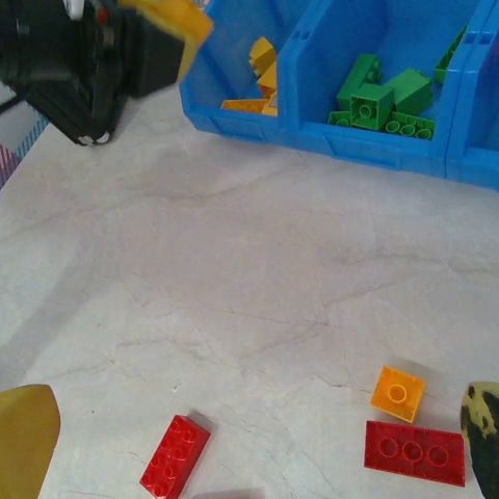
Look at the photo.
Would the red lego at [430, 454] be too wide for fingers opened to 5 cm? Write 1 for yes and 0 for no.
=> 0
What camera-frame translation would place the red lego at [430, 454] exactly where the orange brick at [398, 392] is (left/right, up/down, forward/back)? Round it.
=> left by 1 cm, up by 3 cm and forward by 3 cm
